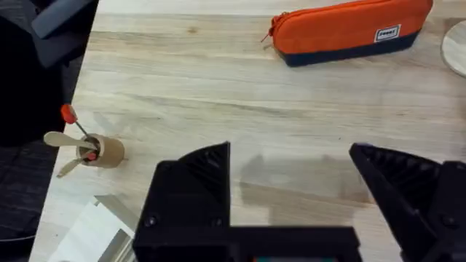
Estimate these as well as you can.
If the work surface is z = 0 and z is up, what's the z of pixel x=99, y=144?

5.1 centimetres

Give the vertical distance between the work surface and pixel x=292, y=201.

0.0 centimetres

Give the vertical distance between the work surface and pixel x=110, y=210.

4.7 centimetres

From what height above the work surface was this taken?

45.9 centimetres

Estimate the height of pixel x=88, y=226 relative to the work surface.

5.4 centimetres

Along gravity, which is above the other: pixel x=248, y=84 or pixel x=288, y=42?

Pixel x=288, y=42

